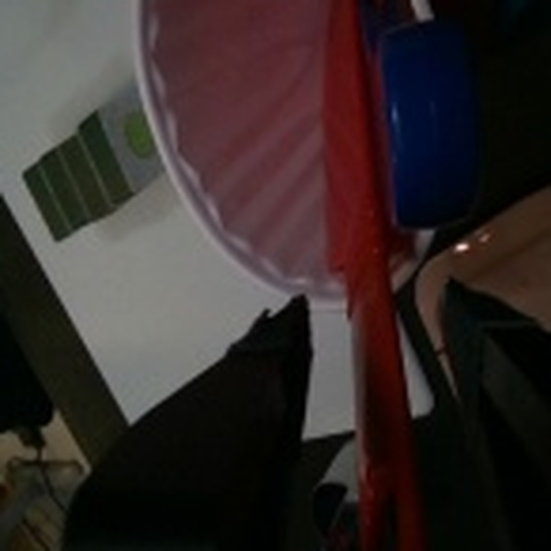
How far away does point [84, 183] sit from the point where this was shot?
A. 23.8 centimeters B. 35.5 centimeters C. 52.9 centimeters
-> B
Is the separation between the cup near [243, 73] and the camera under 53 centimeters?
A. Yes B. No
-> A
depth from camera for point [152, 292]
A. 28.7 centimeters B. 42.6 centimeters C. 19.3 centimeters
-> B
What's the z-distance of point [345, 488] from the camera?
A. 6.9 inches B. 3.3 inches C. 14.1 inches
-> C
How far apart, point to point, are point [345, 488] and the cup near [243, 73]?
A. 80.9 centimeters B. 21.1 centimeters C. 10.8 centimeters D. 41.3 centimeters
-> B
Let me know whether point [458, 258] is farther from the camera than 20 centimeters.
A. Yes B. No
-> A
